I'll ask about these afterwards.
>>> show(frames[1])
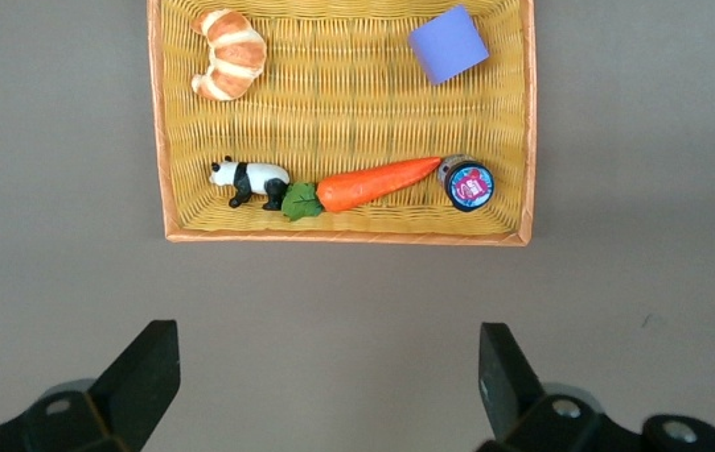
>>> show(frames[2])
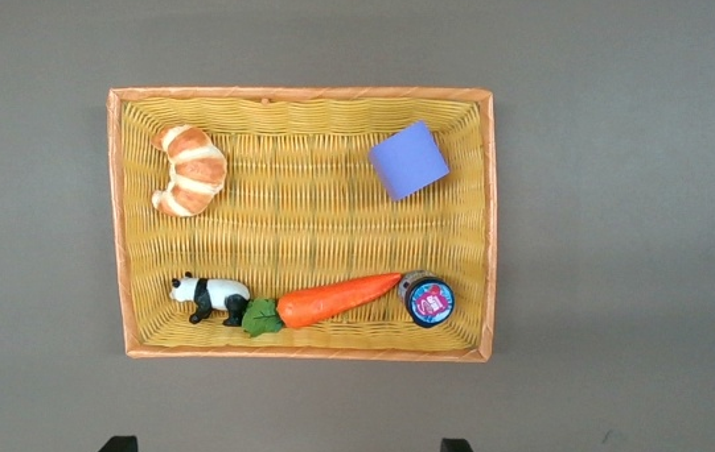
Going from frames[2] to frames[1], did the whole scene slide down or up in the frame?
up

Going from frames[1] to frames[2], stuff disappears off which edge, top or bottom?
bottom

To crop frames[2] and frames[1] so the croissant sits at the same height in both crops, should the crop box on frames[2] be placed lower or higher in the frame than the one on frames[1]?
lower

